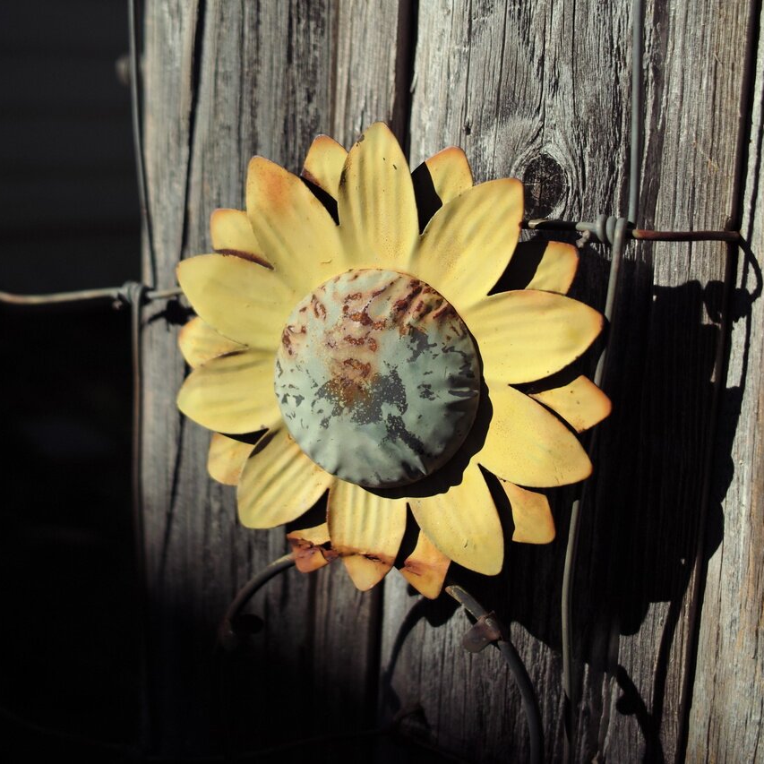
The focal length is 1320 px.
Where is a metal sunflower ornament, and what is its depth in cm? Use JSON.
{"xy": [388, 360], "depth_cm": 38.0}
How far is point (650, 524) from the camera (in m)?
0.416
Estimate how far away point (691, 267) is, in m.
0.401
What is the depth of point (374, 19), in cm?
44.5
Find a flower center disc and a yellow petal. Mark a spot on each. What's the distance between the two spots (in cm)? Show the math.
Flower center disc: at (377, 378), depth ≈ 38.2 cm
Yellow petal: at (377, 202), depth ≈ 38.9 cm
Gap across the image ≈ 5.2 cm
Depth gap = 38.9 - 38.2 = 0.7 cm
Straight-line distance = sqrt(gap across the image^2 + depth gap^2) = sqrt(5.2^2 + 0.7^2) = 5.2 cm
